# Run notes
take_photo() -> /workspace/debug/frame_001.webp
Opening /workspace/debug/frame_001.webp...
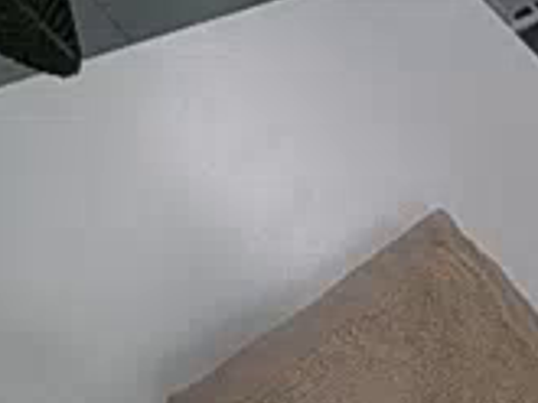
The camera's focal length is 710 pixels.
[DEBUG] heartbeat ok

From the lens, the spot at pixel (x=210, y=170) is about 300 millimeters away.
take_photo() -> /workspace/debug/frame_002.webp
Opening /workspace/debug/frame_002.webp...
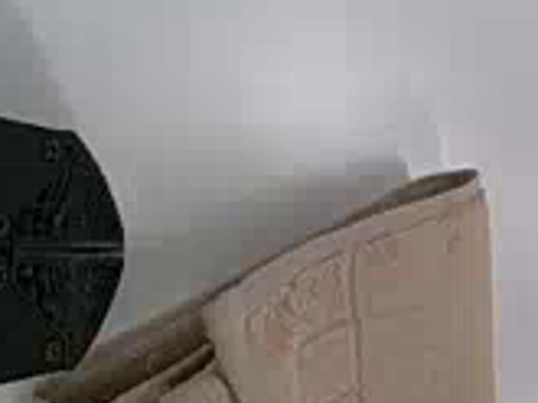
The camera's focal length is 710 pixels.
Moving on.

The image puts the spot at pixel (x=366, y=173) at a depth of 302 millimeters.
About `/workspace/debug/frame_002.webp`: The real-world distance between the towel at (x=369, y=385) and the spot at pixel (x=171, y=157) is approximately 111 millimeters.
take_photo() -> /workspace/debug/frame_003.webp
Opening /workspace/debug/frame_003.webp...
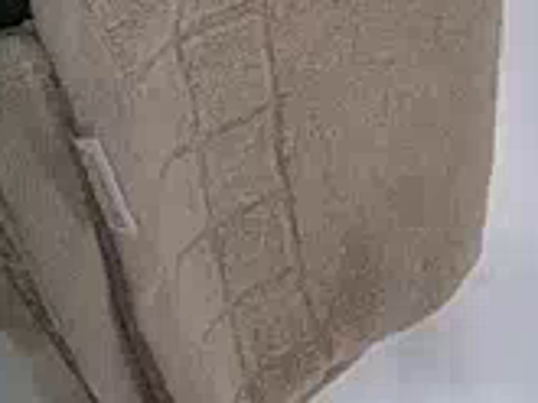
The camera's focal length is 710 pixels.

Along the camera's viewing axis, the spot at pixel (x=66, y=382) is 204 millimeters out.
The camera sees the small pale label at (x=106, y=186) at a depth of 181 millimeters.
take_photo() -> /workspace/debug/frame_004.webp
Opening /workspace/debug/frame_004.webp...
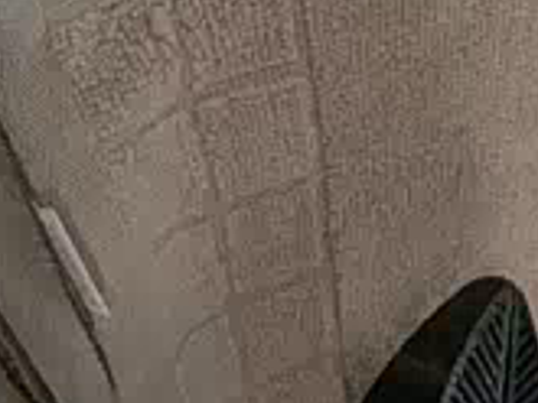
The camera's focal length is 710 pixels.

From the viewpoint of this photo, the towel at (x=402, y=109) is 195 millimeters away.
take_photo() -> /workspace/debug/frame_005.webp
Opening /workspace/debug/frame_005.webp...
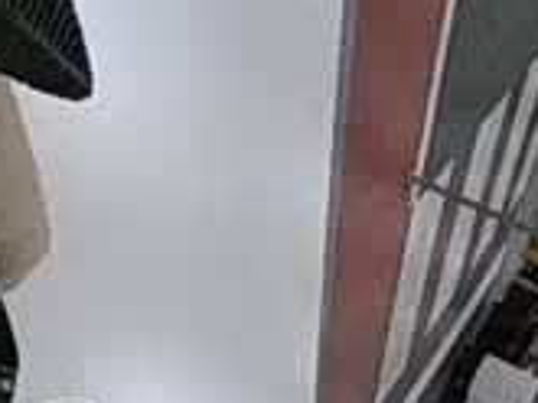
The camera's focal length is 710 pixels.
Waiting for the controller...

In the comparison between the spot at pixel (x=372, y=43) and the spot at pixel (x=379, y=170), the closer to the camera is the spot at pixel (x=372, y=43).
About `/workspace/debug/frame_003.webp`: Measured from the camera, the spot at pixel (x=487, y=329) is 411 millimeters away.
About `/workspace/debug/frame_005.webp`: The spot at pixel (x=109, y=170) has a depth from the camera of 382 millimeters.
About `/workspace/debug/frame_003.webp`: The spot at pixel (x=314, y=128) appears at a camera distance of 232 millimeters.
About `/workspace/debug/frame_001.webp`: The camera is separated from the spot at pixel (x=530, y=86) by 403 millimeters.
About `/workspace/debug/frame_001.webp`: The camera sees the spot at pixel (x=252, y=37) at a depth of 353 millimeters.
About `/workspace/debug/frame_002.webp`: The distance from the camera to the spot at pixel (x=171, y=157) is 238 millimeters.
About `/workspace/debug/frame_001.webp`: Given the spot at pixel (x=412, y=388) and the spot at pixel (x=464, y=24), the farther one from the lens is the spot at pixel (x=464, y=24).
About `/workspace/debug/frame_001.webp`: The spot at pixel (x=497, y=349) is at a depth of 279 millimeters.
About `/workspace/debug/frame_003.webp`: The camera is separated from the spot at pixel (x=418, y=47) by 243 millimeters.
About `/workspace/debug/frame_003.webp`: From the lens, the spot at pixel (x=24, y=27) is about 164 millimeters away.
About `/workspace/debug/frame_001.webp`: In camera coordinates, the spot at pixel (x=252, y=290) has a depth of 274 millimeters.
